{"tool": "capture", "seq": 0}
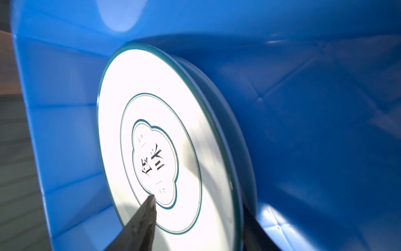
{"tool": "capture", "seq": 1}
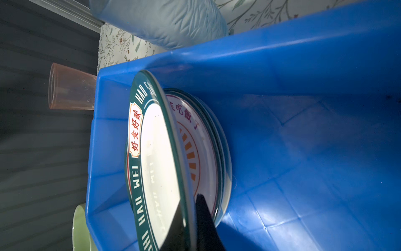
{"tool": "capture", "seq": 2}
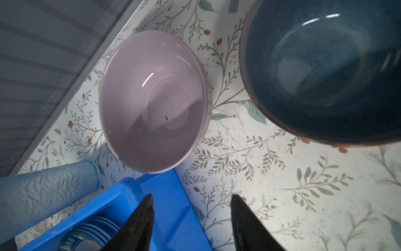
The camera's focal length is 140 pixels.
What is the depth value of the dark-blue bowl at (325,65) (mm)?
147
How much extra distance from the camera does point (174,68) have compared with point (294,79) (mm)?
58
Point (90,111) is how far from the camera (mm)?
303
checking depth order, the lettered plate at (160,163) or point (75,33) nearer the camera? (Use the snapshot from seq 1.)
lettered plate at (160,163)
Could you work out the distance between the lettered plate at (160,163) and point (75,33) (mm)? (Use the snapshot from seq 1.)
627
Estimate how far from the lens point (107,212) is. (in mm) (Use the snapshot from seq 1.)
250
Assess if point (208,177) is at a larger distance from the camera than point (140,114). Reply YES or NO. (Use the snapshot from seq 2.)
NO.
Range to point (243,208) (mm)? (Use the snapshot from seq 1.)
163
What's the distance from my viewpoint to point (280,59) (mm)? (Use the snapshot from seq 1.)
80
